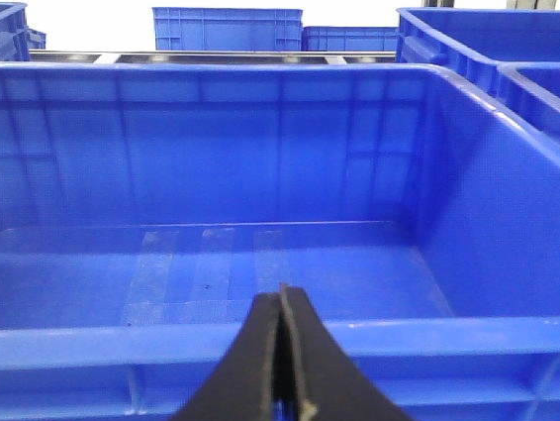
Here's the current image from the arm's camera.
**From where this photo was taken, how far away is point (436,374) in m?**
About 0.166 m.

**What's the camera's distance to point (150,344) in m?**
About 0.147 m.

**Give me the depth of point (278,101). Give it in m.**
About 0.429 m.

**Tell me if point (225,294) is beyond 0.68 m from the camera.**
No.

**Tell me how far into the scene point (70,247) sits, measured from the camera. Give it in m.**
About 0.453 m.

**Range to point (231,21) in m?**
About 1.414 m.

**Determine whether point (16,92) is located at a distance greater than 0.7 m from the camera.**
No.

